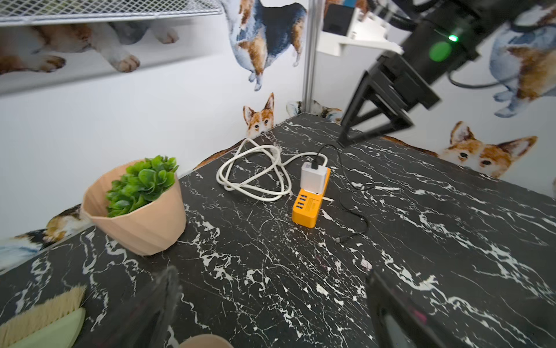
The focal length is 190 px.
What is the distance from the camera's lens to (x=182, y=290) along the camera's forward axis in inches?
12.30

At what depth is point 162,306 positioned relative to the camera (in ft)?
0.27

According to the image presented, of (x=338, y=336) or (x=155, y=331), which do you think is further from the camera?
(x=338, y=336)

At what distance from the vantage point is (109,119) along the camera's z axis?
392mm

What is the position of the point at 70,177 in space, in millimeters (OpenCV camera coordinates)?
(-395, 14, 382)

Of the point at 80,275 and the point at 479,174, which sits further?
the point at 479,174

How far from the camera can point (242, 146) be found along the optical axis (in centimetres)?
60.1

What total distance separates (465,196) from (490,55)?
30.9 centimetres

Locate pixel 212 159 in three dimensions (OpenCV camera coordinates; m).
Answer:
(-0.187, -0.030, 0.608)

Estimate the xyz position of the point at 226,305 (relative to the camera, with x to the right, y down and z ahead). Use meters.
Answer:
(-0.069, 0.192, 0.295)

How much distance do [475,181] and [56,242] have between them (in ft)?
3.17

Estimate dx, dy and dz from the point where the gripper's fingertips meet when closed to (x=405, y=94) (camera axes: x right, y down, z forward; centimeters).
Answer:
(13.2, -12.0, 9.6)

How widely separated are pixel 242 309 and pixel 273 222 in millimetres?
157

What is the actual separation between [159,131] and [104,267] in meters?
0.28

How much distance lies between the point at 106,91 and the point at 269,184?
14.84 inches

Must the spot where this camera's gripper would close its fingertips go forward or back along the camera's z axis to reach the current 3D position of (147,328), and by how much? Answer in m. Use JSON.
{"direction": "back", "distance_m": 0.022}

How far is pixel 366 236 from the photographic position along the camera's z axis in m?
0.38

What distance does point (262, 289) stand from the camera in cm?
31.1

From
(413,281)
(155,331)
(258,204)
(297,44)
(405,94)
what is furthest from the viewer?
(297,44)

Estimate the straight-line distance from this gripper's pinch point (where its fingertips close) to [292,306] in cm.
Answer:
24.4

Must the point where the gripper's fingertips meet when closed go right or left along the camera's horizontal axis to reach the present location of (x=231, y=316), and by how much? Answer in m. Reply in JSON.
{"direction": "left", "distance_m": 0.060}

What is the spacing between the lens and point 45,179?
1.171 ft

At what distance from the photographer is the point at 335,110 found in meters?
0.77

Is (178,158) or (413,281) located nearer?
(413,281)

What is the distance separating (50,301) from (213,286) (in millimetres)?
243

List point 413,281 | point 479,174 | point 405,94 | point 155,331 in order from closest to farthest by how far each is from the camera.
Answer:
1. point 155,331
2. point 405,94
3. point 413,281
4. point 479,174

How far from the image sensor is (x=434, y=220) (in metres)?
0.40
